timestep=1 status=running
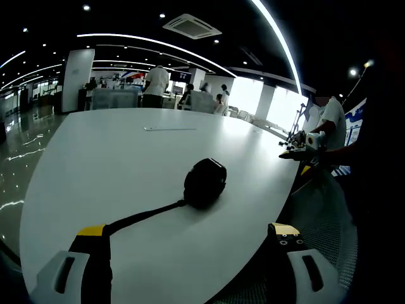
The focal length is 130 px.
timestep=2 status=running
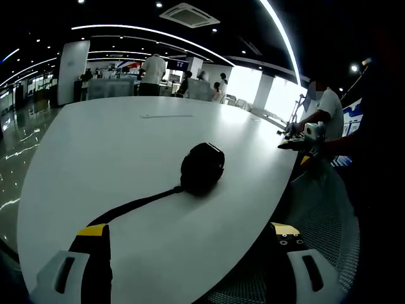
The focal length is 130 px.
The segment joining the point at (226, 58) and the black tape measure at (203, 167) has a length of 7040 mm.
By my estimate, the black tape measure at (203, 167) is 231 mm from the camera.
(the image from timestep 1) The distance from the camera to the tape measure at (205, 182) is 236 mm.
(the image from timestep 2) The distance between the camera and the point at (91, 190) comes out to 186 mm.
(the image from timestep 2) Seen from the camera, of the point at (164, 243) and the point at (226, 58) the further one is the point at (226, 58).
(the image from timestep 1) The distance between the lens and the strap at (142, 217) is 201 mm.
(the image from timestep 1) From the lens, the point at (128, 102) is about 1124 mm away.
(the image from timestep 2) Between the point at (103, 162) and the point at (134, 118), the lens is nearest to the point at (103, 162).
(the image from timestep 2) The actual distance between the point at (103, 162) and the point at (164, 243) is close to 218 mm.
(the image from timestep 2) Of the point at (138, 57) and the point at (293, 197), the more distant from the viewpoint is the point at (138, 57).
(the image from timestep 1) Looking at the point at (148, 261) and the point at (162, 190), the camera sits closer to the point at (148, 261).
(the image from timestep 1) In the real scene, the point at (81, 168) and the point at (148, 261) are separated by 277 mm, point to point.
